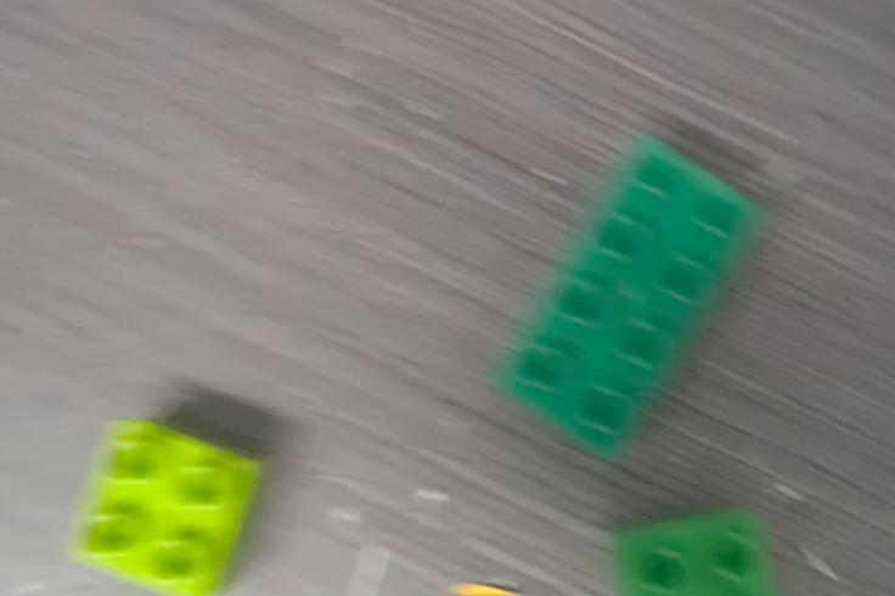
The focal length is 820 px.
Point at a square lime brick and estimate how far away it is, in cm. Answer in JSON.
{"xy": [168, 501], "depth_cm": 19.0}
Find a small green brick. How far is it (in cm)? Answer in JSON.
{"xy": [694, 567], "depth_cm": 18.3}
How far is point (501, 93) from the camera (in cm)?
21.2
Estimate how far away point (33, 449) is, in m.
0.211
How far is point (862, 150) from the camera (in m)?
0.206
